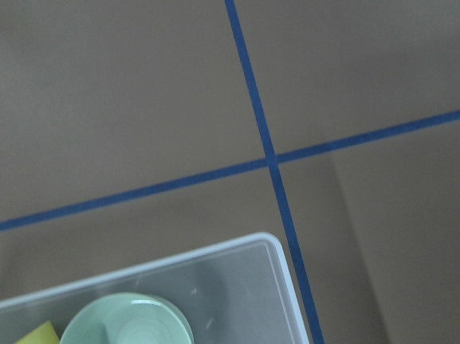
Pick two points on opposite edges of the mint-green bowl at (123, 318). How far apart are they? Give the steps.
True span ≈ 10.1 cm
Opposite edges: (72, 318), (185, 318)
Apparent span = 185 − 72 = 113 px
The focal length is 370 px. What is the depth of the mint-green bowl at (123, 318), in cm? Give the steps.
Depth = focal length × true span / apparent span = 370 × 10.1 / 113 = 33.1 cm
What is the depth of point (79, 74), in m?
0.399
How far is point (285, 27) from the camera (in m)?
0.391
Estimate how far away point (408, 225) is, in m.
0.356
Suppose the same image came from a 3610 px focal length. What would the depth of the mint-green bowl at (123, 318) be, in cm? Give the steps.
Depth = focal length × true span / apparent span = 3610 × 10.1 / 113 = 322.7 cm
